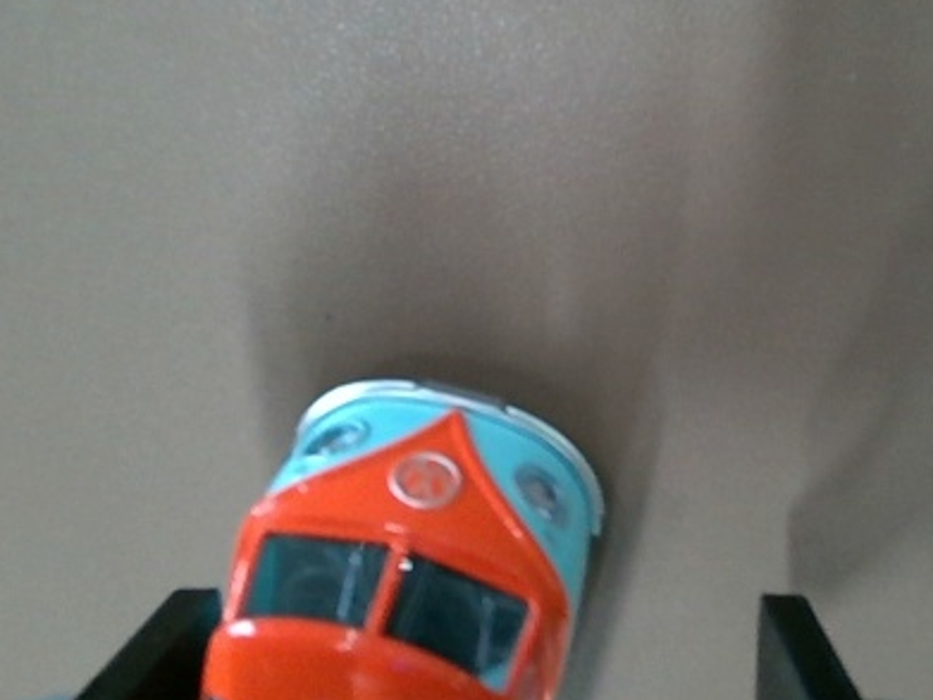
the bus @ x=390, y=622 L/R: Left.
